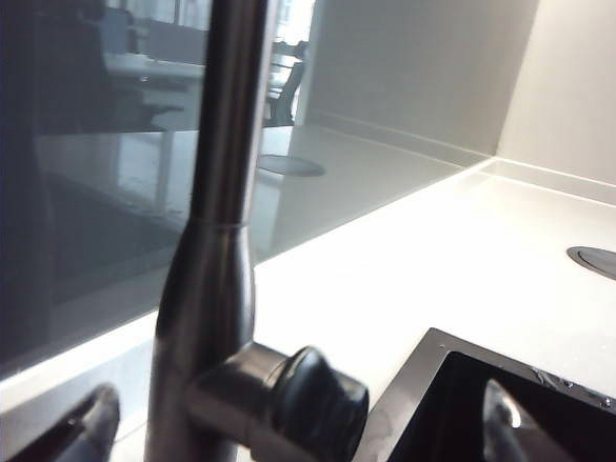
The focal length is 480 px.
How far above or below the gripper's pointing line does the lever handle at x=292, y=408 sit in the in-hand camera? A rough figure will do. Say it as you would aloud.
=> Six centimetres down
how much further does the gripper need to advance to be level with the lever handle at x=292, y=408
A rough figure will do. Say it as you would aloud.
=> Five centimetres
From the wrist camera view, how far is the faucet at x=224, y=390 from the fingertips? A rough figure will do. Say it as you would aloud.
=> Ten centimetres
